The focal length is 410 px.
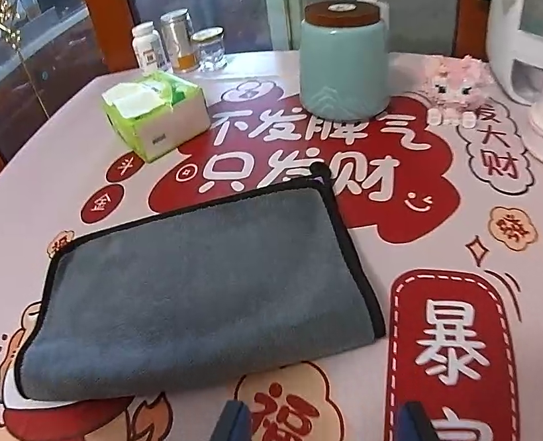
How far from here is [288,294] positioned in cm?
29.8

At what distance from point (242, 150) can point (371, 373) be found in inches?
11.98

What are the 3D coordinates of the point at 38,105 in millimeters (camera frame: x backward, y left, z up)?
(-1394, 932, 503)

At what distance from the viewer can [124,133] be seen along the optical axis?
50.8 cm

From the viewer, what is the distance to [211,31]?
2.156ft

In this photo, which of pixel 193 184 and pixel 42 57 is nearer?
pixel 193 184

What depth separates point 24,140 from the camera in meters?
1.253

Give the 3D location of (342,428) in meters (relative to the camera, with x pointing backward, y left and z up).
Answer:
(-0.237, -0.045, -0.135)

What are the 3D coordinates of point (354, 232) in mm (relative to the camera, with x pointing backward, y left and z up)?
(-357, -74, -10)

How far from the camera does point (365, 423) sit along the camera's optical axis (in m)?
0.236

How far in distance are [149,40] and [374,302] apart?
63.9 cm

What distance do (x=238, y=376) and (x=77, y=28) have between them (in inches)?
76.74

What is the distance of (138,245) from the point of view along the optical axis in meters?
0.378

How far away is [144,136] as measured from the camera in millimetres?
470

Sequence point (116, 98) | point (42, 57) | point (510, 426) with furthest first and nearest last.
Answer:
1. point (42, 57)
2. point (116, 98)
3. point (510, 426)

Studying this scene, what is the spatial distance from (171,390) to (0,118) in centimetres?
130.5

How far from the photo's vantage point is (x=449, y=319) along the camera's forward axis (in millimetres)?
280

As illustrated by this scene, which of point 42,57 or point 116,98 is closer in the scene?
point 116,98

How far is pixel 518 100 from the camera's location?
0.488m

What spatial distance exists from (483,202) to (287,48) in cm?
52.5

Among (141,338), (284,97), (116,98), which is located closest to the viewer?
(141,338)

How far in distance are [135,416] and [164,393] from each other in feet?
0.097

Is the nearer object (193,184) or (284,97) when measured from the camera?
(193,184)
